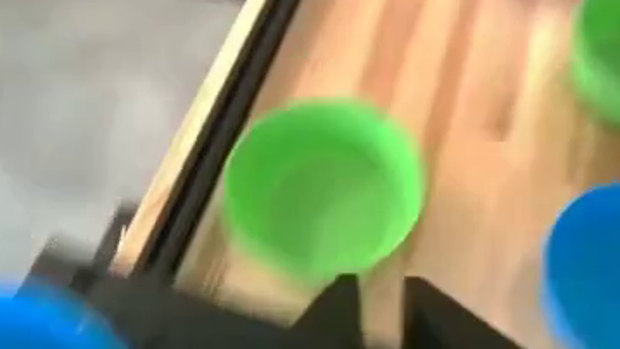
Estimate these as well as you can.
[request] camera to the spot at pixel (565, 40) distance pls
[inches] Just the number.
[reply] 16.8
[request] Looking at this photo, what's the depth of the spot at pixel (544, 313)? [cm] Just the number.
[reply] 32.9
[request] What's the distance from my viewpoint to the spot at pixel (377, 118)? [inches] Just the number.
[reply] 14.0
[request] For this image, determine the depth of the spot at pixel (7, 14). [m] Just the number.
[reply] 1.727
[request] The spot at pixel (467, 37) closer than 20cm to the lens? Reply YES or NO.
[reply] NO
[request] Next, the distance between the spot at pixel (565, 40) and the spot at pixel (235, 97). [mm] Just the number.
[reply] 256
